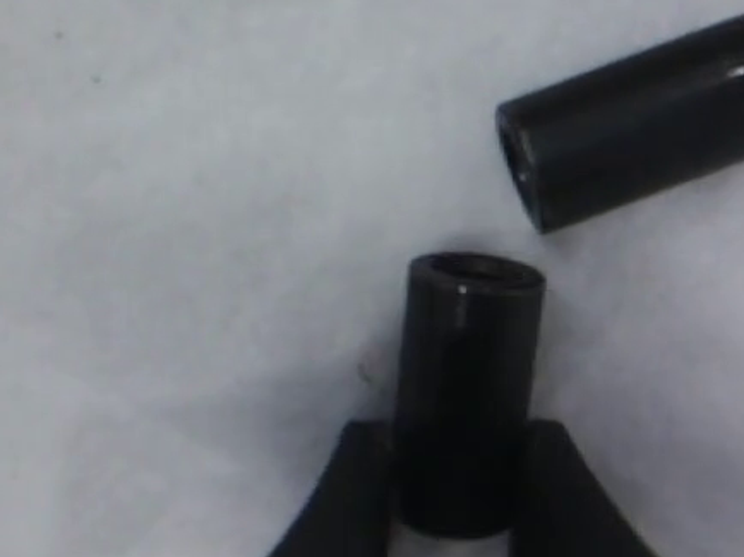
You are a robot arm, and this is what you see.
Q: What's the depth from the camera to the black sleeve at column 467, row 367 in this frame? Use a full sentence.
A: In this image, the depth of the black sleeve at column 467, row 367 is roughly 4.1 in.
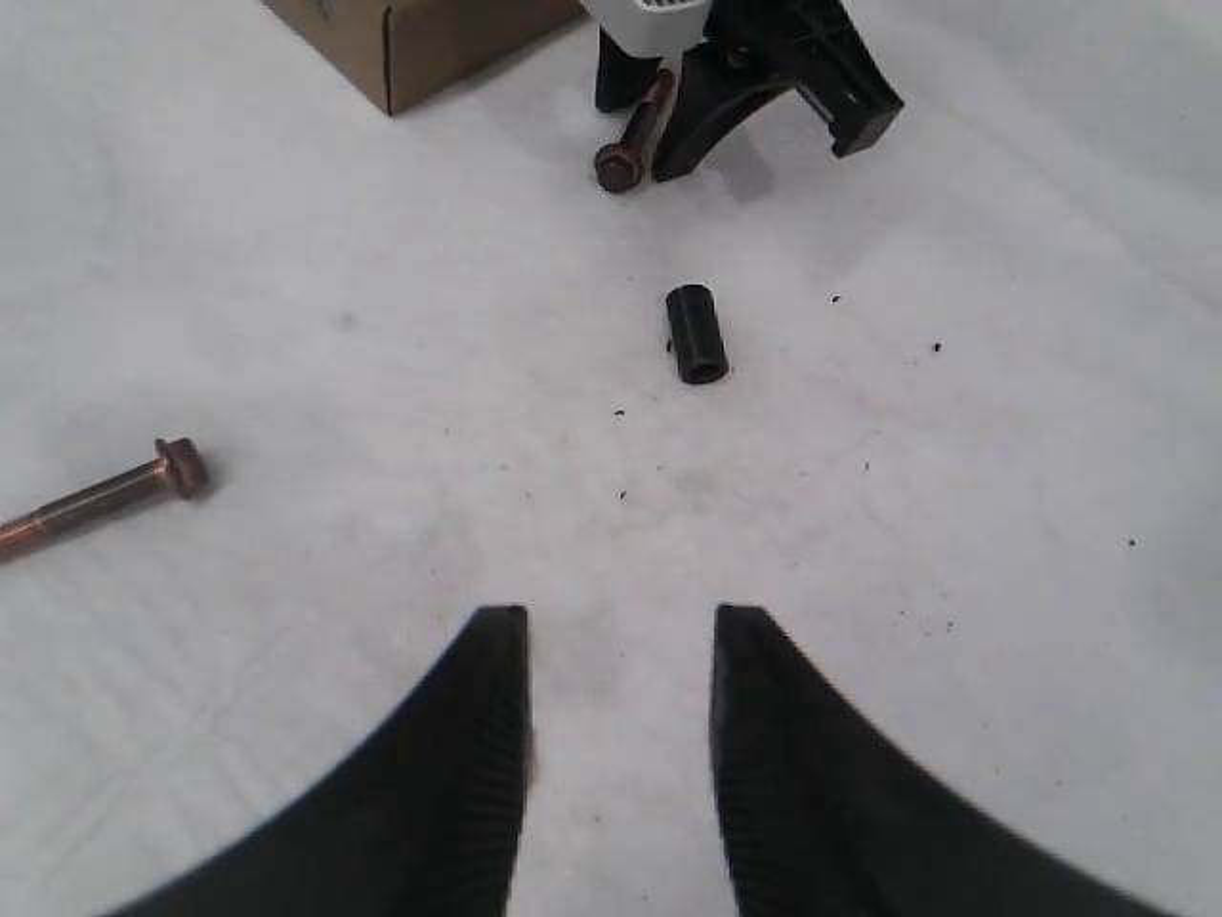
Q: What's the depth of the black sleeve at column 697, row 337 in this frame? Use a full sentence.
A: In this image, the depth of the black sleeve at column 697, row 337 is roughly 13.3 in.
